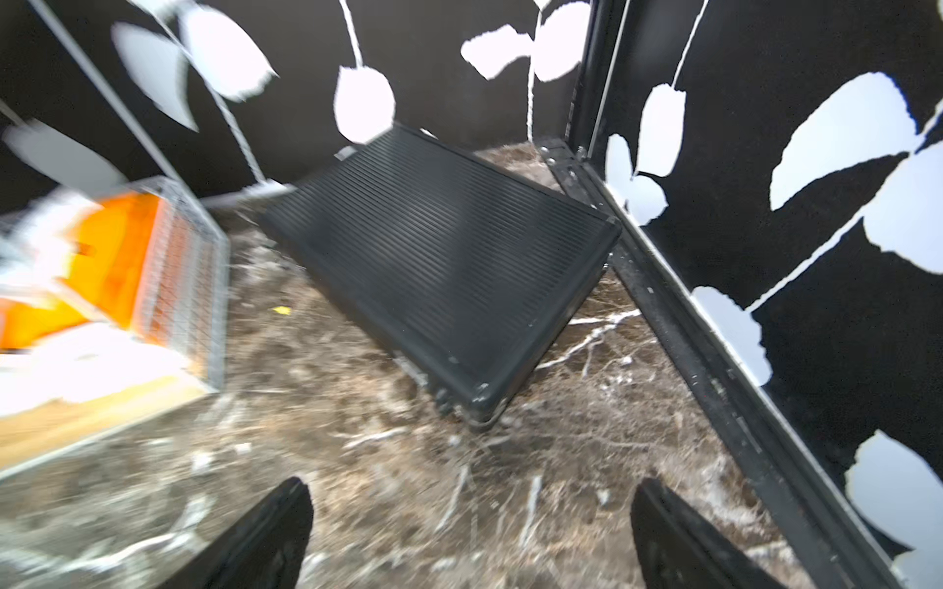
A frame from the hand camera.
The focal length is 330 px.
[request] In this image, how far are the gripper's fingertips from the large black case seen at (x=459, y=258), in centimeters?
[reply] 19.7
